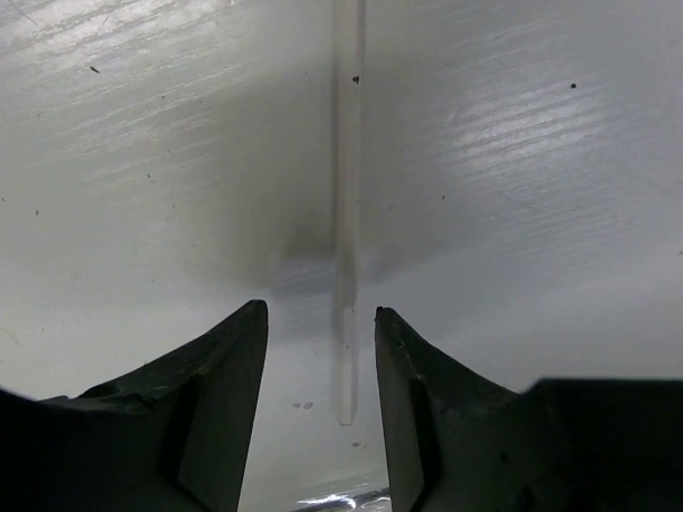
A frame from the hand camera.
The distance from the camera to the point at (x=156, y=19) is 4 inches.
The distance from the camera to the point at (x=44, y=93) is 5 inches.
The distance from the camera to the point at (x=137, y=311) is 6 inches.
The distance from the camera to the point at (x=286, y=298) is 6 inches.
